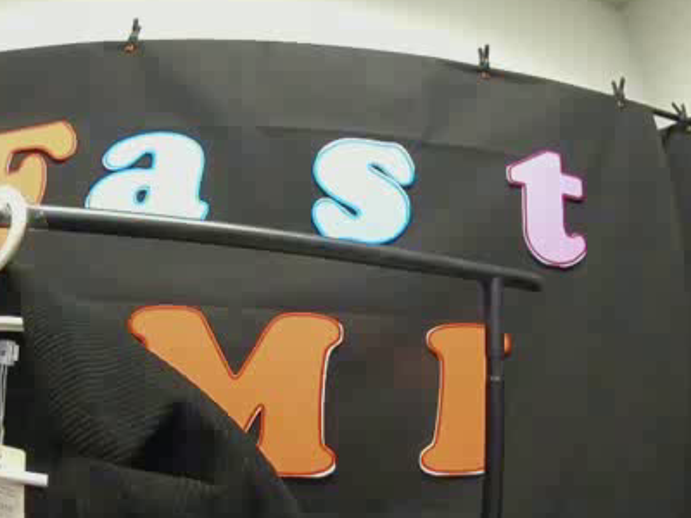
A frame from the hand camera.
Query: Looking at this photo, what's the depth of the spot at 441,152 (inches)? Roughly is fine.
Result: approximately 47 in
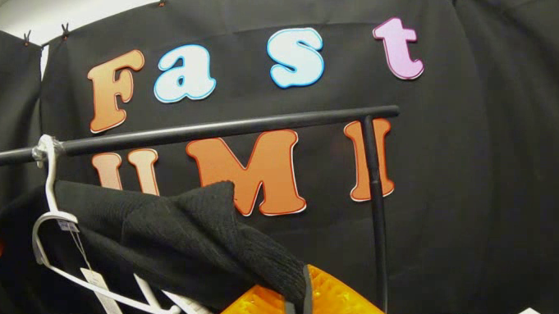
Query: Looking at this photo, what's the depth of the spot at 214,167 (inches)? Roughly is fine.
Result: approximately 33 in
